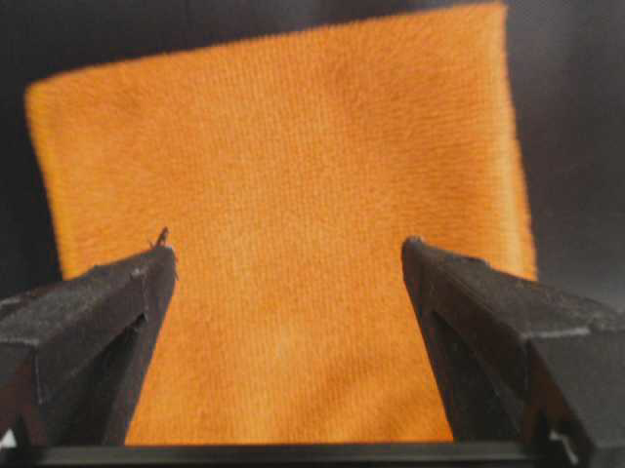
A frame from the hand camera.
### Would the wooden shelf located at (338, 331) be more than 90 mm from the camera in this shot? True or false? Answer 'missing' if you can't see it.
missing

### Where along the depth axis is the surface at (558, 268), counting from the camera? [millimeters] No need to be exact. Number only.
206

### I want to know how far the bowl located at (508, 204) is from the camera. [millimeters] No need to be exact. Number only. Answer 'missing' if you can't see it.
missing

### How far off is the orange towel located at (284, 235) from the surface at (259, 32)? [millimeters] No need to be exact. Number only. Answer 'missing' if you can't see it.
66

